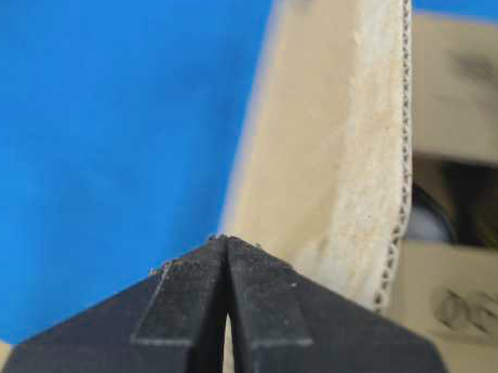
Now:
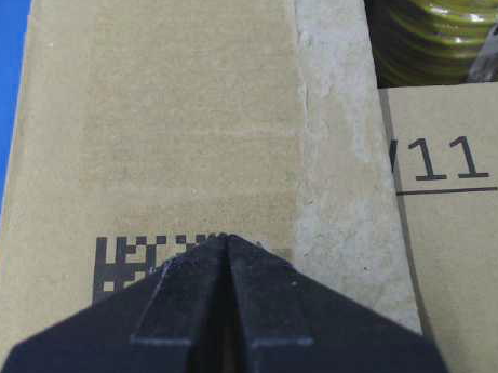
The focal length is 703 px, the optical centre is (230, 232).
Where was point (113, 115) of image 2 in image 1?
hidden
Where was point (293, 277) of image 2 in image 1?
on the gripper
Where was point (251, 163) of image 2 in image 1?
hidden
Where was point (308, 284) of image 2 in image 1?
on the gripper
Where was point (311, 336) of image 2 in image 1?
on the gripper
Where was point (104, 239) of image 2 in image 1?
out of view
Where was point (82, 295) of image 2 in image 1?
out of view
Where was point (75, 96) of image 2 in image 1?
hidden
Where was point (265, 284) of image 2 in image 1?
on the gripper
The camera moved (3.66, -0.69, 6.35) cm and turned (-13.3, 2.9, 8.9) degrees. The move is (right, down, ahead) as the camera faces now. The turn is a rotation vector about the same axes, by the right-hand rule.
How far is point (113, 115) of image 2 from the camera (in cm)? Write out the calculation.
Same point in image 1: hidden, so can't triangulate
Depth ≈ 17.4 cm
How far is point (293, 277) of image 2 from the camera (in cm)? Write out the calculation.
Same point in image 1: it moves with the camera, so can't triangulate
Depth ≈ 12.9 cm
